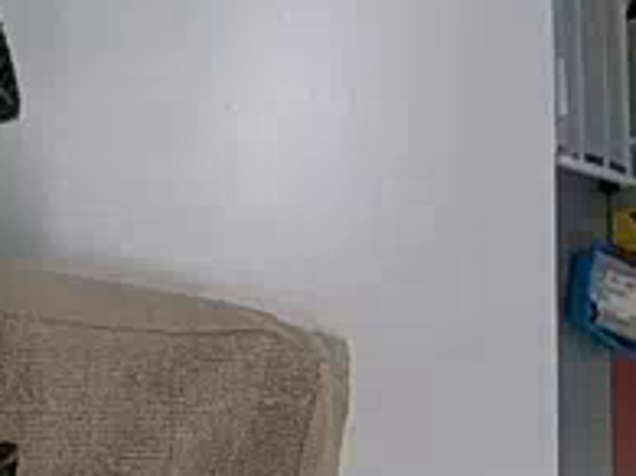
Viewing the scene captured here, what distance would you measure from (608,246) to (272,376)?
1.940 meters

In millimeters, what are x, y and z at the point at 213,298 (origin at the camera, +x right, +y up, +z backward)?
(-39, -23, -262)

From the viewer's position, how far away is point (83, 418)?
214 mm

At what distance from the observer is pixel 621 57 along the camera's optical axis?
2003 mm

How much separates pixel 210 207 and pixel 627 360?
2054 millimetres

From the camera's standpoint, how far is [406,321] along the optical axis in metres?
0.322

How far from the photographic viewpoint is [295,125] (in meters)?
0.293

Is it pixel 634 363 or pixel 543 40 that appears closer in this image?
pixel 543 40

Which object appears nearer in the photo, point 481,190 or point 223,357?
point 223,357

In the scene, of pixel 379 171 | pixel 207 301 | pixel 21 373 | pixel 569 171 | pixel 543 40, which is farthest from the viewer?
pixel 569 171

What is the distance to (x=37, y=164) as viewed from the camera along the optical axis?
0.736 feet

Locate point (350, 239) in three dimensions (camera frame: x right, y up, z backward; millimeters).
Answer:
(14, -1, -306)

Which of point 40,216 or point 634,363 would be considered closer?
point 40,216

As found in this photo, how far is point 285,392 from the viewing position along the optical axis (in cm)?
25.6

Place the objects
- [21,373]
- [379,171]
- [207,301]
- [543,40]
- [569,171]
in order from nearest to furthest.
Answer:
[21,373]
[207,301]
[379,171]
[543,40]
[569,171]

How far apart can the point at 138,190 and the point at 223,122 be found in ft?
0.150

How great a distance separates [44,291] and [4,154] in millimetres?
46

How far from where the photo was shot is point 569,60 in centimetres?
183.9

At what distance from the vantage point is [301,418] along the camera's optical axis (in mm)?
258

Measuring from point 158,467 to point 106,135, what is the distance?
0.113 meters

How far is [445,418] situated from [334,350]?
8.2cm

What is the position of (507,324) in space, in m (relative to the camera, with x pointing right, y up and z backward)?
(0.097, -0.045, -0.367)

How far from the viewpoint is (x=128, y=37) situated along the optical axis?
0.819 ft
